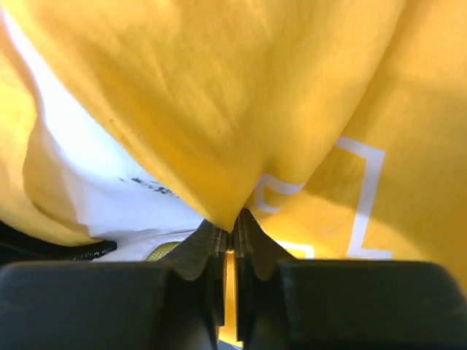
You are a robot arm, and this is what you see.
> Cropping away the half of the image without the part of the pillow at column 95, row 175, which half would be kept, right or left?
left
> Which vertical rule-of-thirds line is the pillow at column 95, row 175 farther from: left or right?
right
